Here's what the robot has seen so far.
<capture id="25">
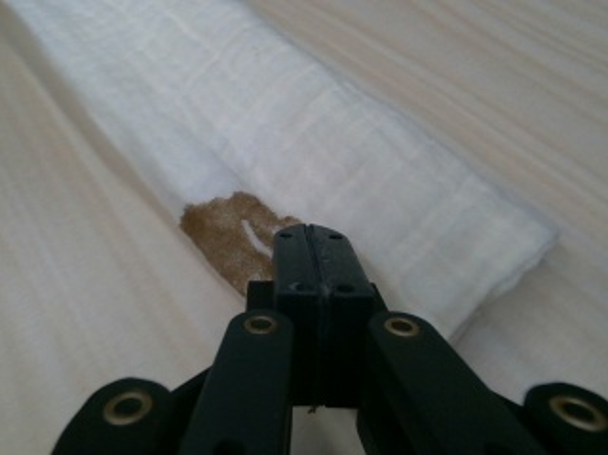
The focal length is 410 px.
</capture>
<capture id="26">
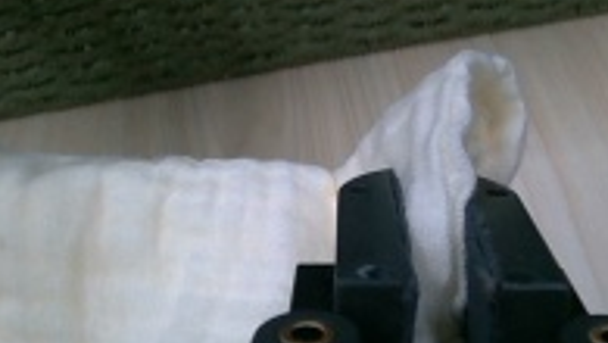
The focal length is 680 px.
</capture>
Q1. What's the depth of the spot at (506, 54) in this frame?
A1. About 320 millimetres.

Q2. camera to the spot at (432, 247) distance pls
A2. About 92 millimetres.

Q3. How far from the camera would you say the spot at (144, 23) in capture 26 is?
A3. About 293 millimetres.

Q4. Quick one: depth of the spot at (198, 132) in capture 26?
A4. About 312 millimetres.

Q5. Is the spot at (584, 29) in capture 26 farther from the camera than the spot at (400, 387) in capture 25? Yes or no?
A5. Yes.

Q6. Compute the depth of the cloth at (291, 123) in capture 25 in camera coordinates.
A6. About 131 millimetres.

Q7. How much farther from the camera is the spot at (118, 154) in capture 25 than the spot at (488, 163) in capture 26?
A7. 33 millimetres.

